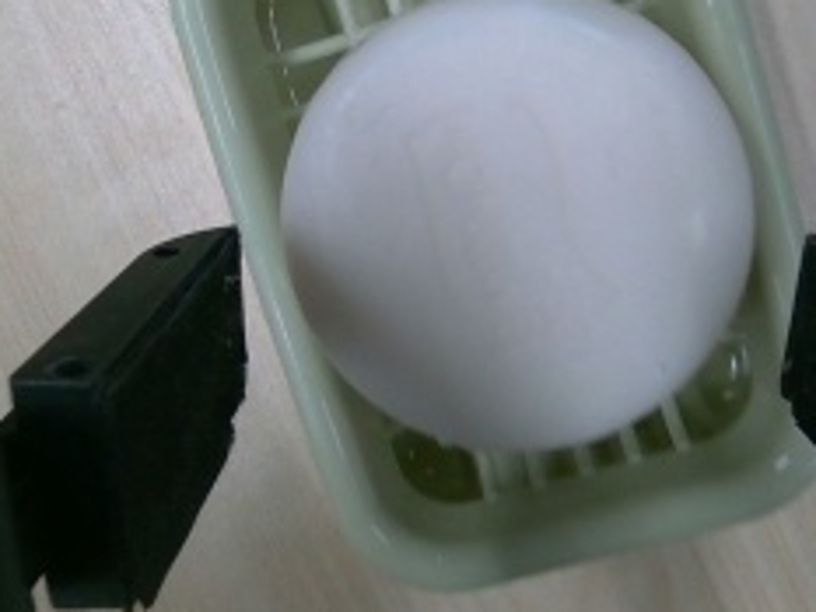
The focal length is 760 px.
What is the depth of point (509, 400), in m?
0.103
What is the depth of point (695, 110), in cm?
9.9
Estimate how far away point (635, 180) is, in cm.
9.8
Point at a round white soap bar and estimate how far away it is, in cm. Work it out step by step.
Position in the image: (520, 222)
Endpoints: (281, 218), (751, 218)
Apparent span = 751 − 281 = 470 px
Physical span ≈ 6.2 cm
Distance = focal length × physical span / apparent span = 760 × 6.2 / 470 = 10.0 cm
